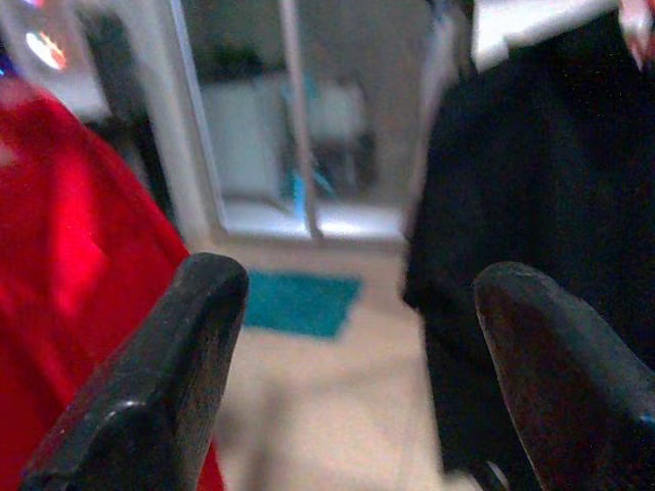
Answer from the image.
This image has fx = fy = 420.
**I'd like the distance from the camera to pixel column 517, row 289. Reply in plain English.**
The camera is 85 millimeters from pixel column 517, row 289.

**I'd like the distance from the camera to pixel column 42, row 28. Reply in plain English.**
The camera is 919 millimeters from pixel column 42, row 28.

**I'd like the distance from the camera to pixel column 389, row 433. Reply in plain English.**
The camera is 892 millimeters from pixel column 389, row 433.

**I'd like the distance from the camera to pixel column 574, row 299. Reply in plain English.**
The camera is 77 millimeters from pixel column 574, row 299.

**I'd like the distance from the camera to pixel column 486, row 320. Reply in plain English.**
The camera is 97 millimeters from pixel column 486, row 320.

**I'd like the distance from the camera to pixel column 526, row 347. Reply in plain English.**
The camera is 80 millimeters from pixel column 526, row 347.

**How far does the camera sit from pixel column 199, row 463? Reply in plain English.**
Close to 77 millimeters.

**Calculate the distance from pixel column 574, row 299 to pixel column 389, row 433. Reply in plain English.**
They're about 905 millimeters apart.

